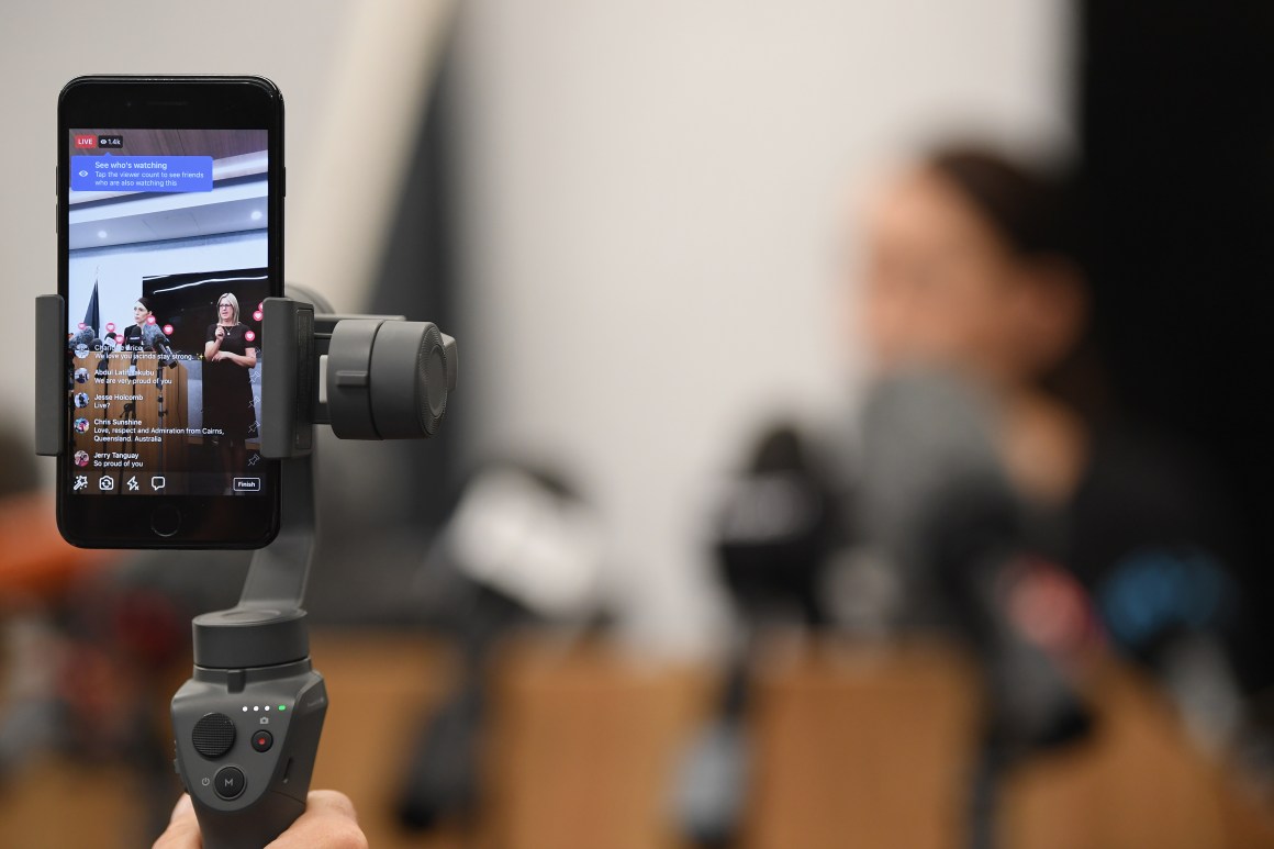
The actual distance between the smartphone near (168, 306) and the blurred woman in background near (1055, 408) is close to 1179mm.
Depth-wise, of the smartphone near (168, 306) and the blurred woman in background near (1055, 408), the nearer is the smartphone.
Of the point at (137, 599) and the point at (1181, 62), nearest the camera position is the point at (137, 599).
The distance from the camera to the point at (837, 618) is 1297mm.
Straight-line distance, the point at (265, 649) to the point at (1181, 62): 1744mm.
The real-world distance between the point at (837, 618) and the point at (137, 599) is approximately 512mm.
